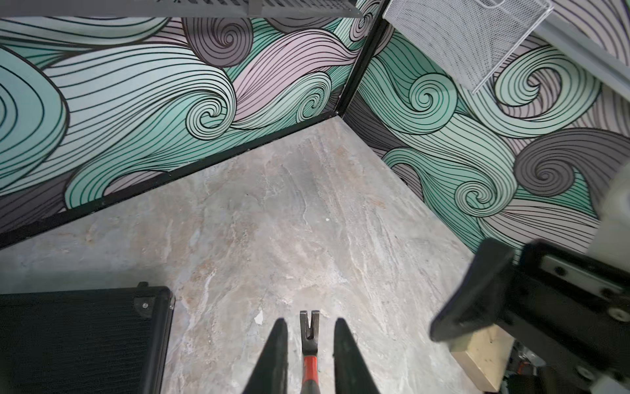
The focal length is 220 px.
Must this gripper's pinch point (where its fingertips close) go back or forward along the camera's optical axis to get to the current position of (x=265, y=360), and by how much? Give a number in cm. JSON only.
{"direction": "back", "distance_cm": 2.4}

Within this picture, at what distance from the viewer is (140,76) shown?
1.076ft

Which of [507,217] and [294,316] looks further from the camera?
[507,217]

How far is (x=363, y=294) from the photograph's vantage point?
46.6 cm

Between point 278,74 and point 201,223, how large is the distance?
0.356 metres

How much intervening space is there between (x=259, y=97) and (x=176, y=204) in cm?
29.1

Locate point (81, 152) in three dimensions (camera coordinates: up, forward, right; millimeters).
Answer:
(72, 344, -358)

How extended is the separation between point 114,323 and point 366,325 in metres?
0.400

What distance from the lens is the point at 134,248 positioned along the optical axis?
0.376 m

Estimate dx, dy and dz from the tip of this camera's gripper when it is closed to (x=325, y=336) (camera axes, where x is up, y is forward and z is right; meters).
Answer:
(-0.180, 0.307, 0.027)

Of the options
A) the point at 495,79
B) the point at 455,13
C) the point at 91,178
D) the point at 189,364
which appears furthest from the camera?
the point at 495,79

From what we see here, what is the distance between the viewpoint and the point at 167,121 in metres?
0.408

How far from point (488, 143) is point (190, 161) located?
74.0cm

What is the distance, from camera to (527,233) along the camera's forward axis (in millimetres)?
596

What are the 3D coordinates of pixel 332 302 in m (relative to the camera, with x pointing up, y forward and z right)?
(-0.186, 0.436, 0.043)

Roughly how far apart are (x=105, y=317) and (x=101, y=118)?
265 millimetres

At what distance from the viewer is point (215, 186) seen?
480 millimetres

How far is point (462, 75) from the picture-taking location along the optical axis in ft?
1.553

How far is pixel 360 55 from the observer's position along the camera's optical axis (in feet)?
2.232

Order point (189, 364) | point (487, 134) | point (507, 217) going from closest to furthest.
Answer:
point (189, 364)
point (487, 134)
point (507, 217)

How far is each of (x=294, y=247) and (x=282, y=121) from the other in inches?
14.15

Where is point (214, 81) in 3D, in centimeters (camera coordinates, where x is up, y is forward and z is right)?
(21.2, 41.8, -18.2)

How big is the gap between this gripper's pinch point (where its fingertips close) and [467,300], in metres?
0.114

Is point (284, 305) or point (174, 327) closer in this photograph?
point (174, 327)

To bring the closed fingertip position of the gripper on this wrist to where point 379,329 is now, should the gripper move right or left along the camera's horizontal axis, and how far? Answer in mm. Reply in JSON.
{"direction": "right", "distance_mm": 138}

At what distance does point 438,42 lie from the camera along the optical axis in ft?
1.573
